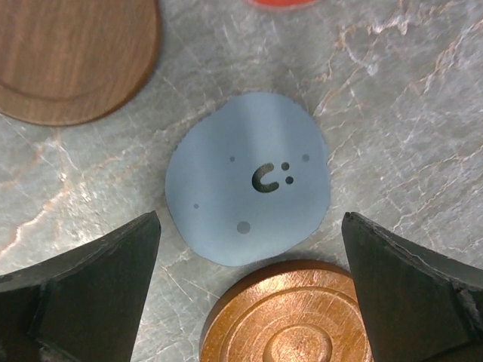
Stitching this image onto the right end of a panorama, would the ringed brown wooden coaster near (51, 58) sit nearer the stitch line than the far edge?
(A) yes
(B) no
Answer:
(A) yes
If the robot turned its wrist camera as little as possible so that the ringed brown wooden coaster near (51, 58) ended up dead centre, would it turn left or right?
(A) right
(B) left
Answer:
(B) left
